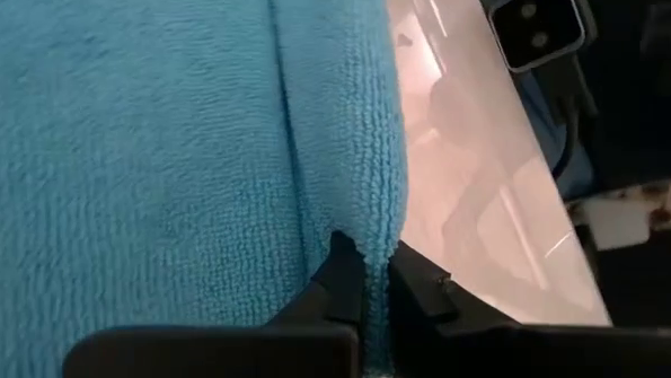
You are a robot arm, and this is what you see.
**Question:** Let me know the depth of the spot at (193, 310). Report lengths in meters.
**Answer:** It's roughly 0.103 meters from the lens.

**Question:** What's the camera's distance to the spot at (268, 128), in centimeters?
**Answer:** Maybe 12.7 centimeters.

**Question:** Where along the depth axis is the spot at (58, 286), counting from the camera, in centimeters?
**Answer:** Approximately 9.1 centimeters.

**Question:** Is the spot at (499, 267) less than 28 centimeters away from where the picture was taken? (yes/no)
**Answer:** Yes

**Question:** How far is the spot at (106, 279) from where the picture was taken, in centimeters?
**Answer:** I'd estimate 9.6 centimeters.

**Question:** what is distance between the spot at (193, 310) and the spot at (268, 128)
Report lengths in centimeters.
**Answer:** Best guess: 6.3 centimeters.

